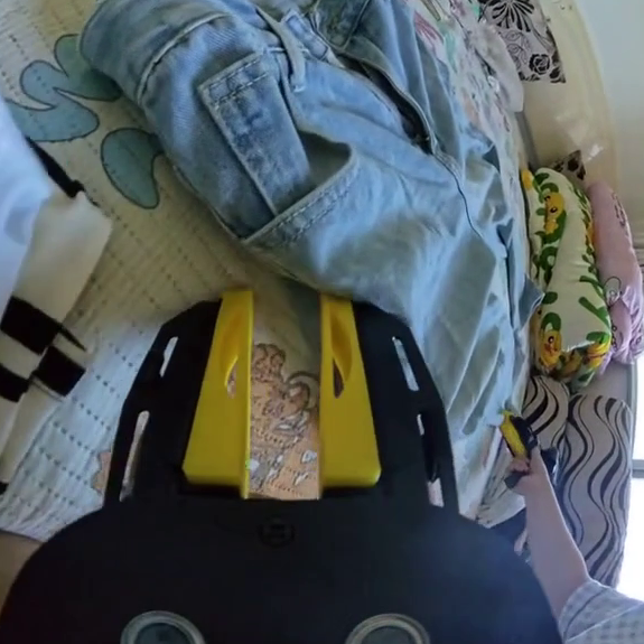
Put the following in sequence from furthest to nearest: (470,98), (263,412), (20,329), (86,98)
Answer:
(470,98) > (263,412) > (86,98) > (20,329)

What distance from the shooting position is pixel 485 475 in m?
0.719

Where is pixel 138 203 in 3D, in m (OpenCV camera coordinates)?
(-0.094, -0.059, 0.135)

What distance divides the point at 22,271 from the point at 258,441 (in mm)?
167

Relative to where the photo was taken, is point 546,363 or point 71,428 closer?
point 71,428

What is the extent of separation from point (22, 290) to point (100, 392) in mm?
66

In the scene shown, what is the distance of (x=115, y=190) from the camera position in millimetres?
126

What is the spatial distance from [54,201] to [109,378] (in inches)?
3.45

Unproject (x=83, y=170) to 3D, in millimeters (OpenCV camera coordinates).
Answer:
(-115, -71, 112)

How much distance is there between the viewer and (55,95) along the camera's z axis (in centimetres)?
9.1

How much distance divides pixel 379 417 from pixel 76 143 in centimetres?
17.5

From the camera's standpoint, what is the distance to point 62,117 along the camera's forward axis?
0.318ft

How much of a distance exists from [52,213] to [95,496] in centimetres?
14.0

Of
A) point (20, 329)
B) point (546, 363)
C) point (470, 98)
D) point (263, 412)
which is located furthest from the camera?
point (546, 363)

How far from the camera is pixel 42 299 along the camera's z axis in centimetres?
8.7

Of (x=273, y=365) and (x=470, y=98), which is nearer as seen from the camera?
(x=273, y=365)

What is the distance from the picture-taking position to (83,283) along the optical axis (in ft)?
0.337

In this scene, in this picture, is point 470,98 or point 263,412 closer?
point 263,412

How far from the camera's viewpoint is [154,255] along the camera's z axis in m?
0.144

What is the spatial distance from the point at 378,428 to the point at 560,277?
1.491 m

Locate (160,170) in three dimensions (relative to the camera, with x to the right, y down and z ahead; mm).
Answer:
(-86, -80, 141)

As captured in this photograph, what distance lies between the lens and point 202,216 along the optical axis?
16.3cm

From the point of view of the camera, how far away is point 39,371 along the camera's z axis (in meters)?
0.092
